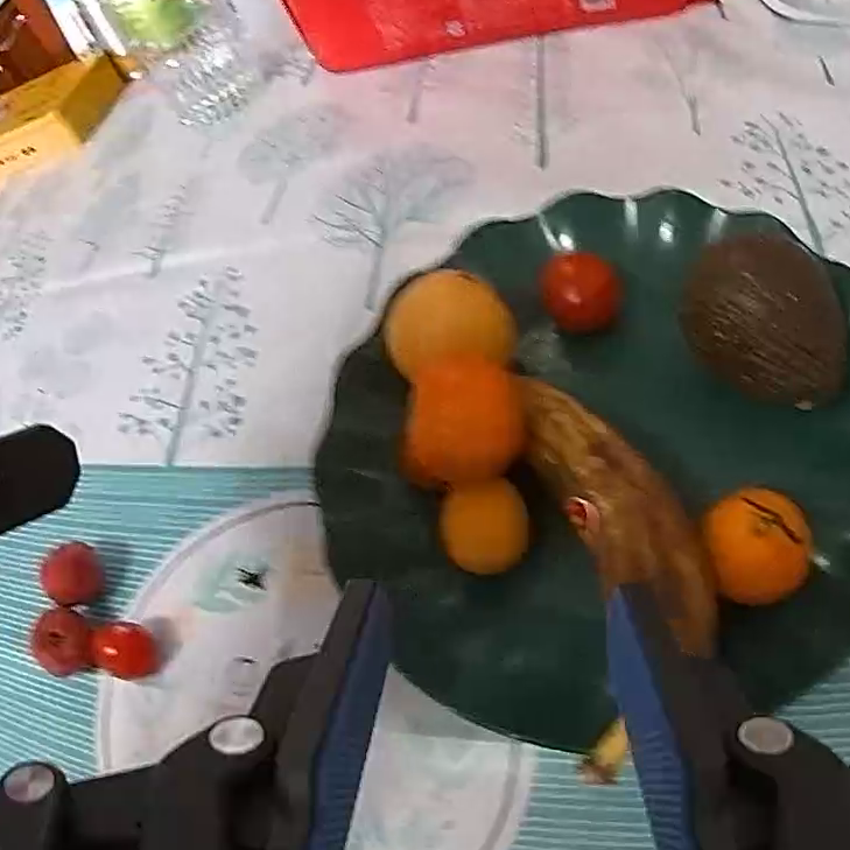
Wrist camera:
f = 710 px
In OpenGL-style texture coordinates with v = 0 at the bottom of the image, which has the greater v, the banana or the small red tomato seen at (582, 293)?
the small red tomato
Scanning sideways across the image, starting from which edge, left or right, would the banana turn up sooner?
right
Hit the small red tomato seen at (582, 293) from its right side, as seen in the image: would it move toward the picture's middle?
yes
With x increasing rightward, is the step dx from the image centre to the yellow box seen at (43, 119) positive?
no
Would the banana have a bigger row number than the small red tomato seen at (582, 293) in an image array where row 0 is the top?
yes
